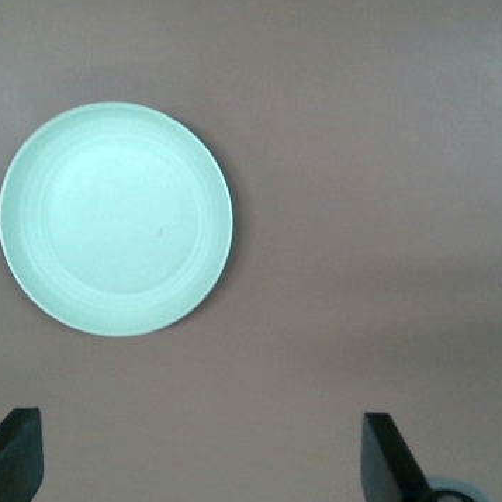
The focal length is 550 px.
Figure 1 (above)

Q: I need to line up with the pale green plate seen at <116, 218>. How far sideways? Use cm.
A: left 11.2 cm
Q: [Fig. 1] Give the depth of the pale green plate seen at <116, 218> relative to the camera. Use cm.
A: approx. 54.5 cm
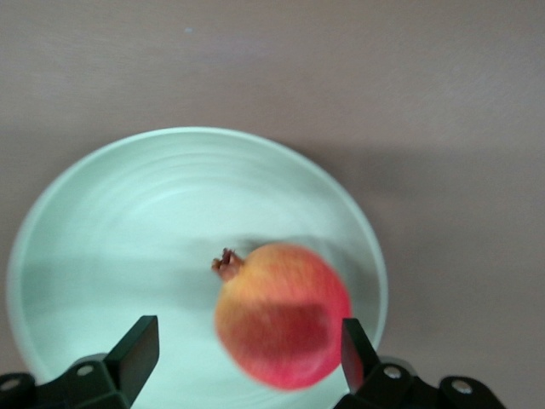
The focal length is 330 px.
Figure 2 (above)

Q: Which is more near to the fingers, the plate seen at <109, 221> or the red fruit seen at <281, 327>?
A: the red fruit
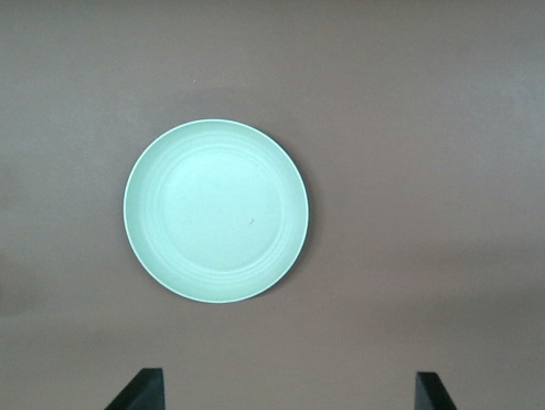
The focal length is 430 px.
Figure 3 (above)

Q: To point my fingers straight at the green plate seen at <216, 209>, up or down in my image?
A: up
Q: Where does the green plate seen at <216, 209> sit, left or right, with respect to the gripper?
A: left
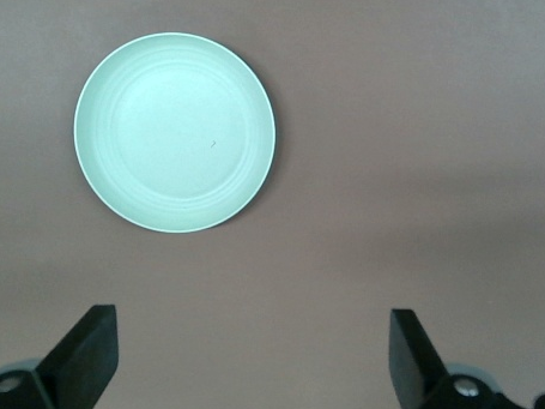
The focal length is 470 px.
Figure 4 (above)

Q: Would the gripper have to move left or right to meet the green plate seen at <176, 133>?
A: left
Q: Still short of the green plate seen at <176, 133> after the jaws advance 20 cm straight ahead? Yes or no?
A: yes
